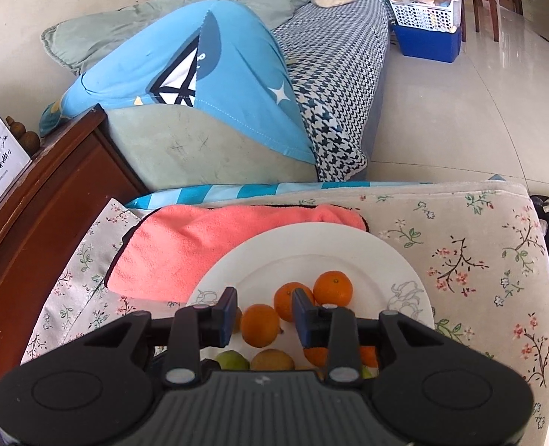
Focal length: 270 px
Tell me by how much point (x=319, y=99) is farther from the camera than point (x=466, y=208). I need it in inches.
Roughly 5.1 inches.
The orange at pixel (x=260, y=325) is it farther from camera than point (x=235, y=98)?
No.
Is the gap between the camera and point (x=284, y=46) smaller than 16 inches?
No.
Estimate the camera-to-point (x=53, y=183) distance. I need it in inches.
Roughly 12.3 inches.
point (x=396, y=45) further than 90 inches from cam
No.
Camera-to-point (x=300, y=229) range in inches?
Roughly 10.1 inches.
